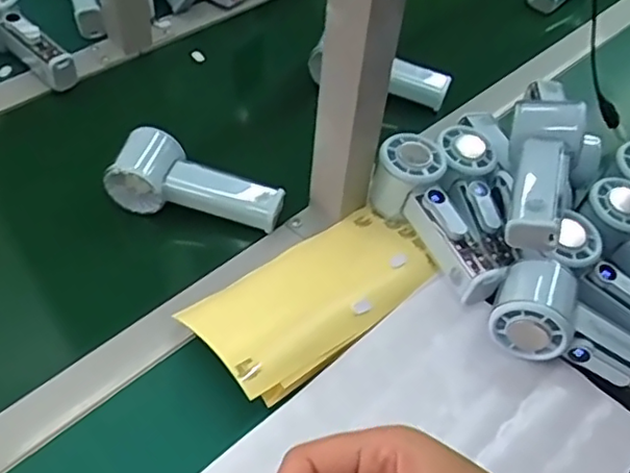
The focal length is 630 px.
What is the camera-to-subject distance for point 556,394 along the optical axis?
46.2 cm

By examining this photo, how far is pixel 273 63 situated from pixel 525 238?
1.809 feet

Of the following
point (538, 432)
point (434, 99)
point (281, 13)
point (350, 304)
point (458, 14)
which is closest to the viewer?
point (538, 432)

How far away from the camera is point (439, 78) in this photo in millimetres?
666

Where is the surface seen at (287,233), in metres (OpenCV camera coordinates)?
(-0.024, -0.002, 0.562)

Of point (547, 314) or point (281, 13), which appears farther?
point (281, 13)

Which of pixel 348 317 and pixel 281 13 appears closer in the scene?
pixel 348 317

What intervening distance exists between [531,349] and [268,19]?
602 millimetres

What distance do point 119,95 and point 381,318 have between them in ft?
2.04

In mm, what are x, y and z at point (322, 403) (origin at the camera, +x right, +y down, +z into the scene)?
(5, 119, 443)

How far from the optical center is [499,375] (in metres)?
0.47

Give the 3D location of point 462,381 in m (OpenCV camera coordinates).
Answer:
(0.111, 0.109, 0.468)

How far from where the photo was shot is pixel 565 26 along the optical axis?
967 millimetres

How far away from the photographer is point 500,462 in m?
0.43

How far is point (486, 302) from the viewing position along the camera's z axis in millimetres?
508

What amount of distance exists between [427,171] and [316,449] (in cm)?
32.4

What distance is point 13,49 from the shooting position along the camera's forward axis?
2.205 feet

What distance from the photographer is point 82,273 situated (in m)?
1.18

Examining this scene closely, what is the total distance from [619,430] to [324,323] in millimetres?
227

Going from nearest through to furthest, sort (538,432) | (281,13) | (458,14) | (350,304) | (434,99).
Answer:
(538,432) → (350,304) → (434,99) → (281,13) → (458,14)

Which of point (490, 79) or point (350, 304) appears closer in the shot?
point (350, 304)

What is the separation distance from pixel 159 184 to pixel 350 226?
168mm

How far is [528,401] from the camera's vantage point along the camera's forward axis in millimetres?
456
